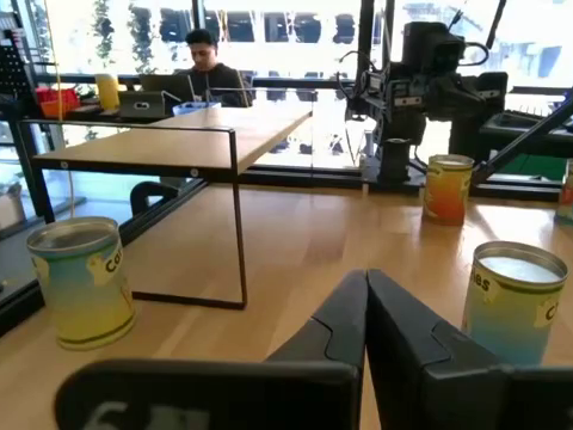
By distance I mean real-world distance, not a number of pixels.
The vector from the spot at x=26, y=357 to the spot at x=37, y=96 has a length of 2.23 metres.
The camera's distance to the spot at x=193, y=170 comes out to 0.35 metres.
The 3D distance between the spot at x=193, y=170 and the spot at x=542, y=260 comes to 0.30 metres.
